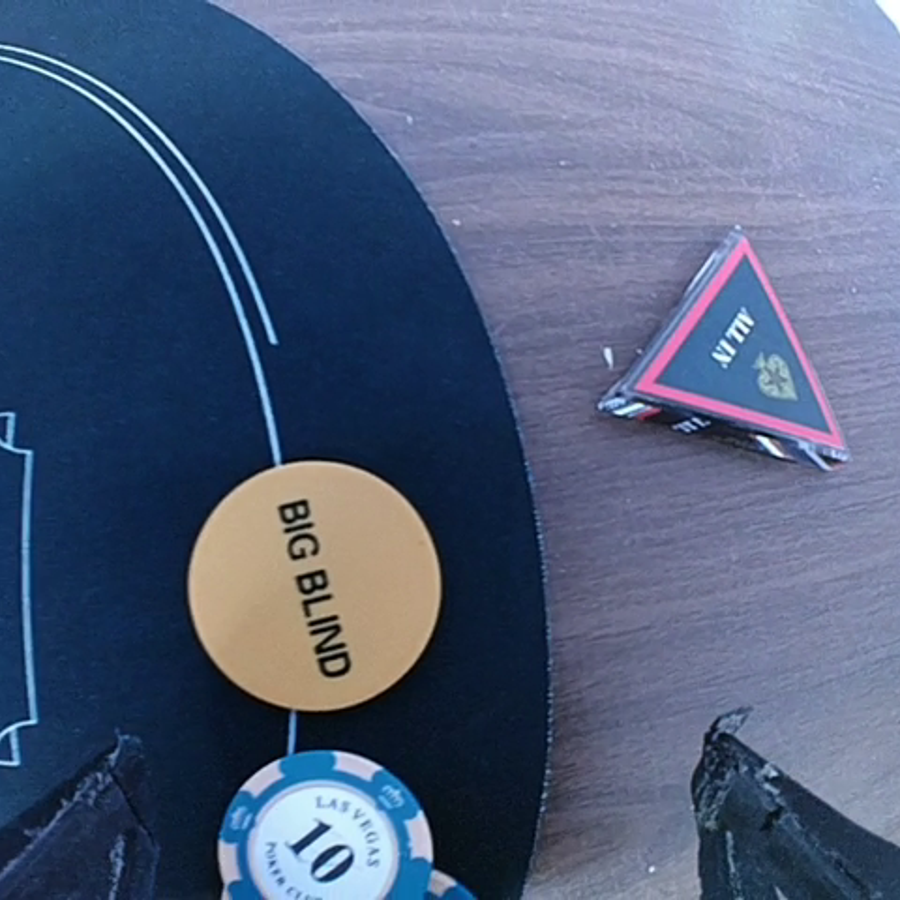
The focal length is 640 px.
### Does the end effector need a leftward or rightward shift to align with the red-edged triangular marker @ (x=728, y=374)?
right

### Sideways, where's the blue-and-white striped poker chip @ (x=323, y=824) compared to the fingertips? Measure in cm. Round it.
2 centimetres to the left

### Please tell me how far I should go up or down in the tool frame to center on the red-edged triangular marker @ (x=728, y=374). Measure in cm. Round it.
5 centimetres up

